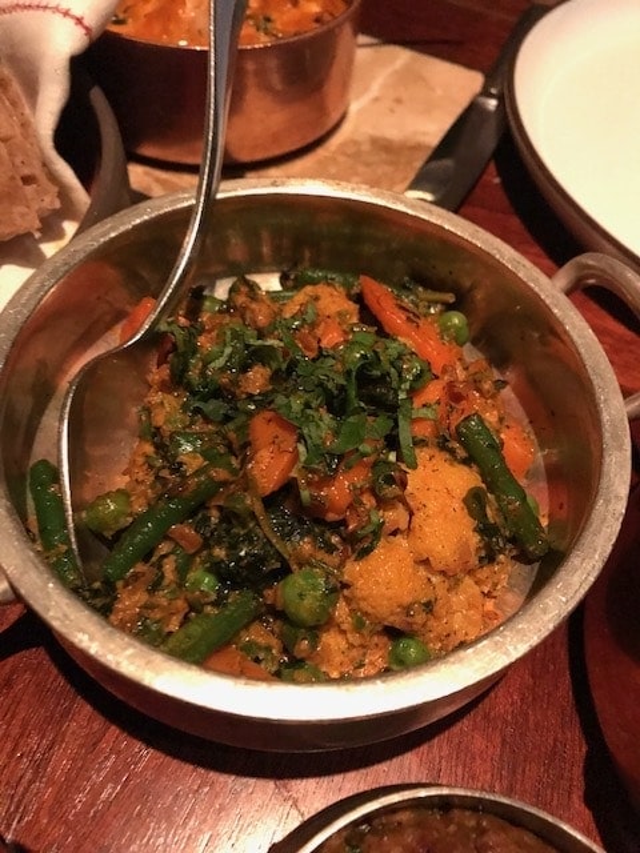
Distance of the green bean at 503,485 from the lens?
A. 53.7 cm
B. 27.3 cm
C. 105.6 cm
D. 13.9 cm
B
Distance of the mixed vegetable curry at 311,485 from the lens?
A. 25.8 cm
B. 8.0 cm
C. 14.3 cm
A
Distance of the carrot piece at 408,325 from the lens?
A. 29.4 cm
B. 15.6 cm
A
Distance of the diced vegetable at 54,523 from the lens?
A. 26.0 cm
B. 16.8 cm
A
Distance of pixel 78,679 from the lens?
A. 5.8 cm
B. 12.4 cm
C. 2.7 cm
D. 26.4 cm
D
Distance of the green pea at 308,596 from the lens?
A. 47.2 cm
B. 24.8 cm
B
